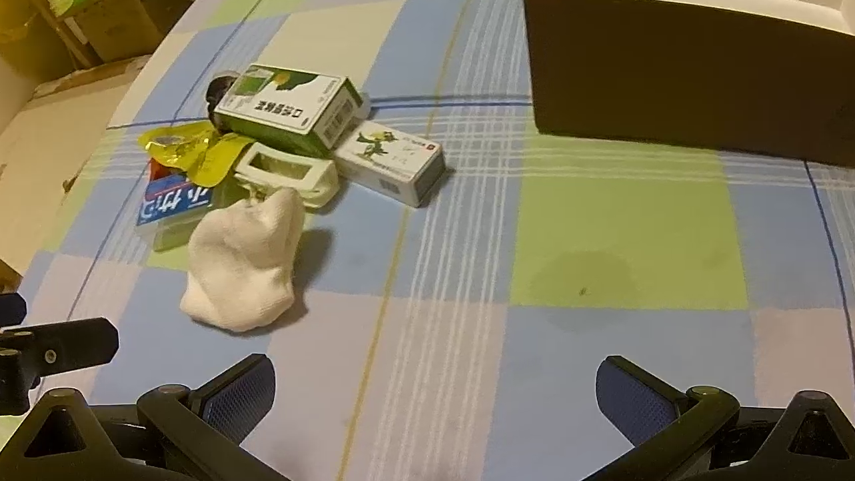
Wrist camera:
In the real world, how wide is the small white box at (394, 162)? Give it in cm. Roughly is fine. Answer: 5
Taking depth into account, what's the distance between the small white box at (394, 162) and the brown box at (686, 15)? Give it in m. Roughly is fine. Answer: 0.21
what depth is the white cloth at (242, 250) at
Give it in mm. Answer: 290
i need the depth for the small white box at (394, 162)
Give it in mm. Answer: 335
